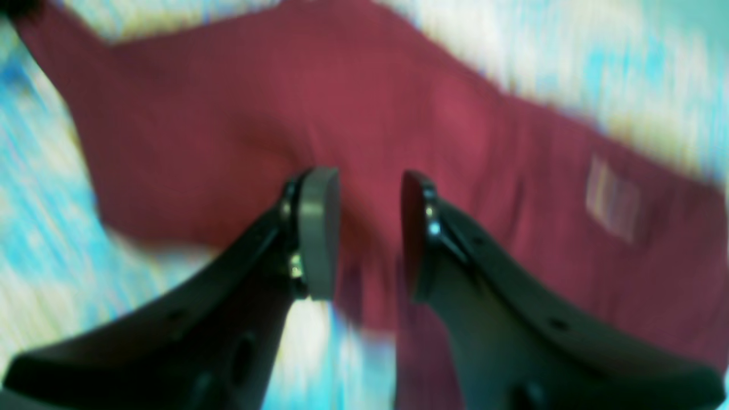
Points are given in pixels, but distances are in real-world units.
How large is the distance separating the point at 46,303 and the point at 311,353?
204mm

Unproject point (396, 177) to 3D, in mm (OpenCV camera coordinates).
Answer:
(27, -25, 273)

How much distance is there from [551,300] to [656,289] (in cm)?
26.3

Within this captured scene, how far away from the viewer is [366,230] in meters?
0.251

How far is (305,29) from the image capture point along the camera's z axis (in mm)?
332

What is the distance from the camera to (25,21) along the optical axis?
322mm

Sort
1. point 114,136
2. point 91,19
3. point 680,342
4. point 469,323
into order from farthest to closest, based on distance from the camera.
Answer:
point 91,19, point 114,136, point 680,342, point 469,323

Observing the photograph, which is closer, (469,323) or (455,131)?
(469,323)

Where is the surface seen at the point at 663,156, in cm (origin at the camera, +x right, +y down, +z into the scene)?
(27.3, -4.5, 28.2)

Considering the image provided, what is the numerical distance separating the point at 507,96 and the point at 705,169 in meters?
0.186

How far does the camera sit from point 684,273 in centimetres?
24.2

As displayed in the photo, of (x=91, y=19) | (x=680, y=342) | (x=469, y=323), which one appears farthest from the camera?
(x=91, y=19)

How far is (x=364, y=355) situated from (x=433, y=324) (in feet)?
0.174

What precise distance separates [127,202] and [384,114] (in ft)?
0.777

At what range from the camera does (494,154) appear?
11.03 inches

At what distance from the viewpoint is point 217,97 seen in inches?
11.85

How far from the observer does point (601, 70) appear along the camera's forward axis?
0.319 meters

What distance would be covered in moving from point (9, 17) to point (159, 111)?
21.7cm

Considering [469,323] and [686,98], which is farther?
[686,98]

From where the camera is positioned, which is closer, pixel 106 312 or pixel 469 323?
pixel 469 323

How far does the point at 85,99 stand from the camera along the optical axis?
0.293 meters

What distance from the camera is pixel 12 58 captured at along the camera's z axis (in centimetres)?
30.8

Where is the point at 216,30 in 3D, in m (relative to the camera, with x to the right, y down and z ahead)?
(-0.157, -0.186, 0.328)
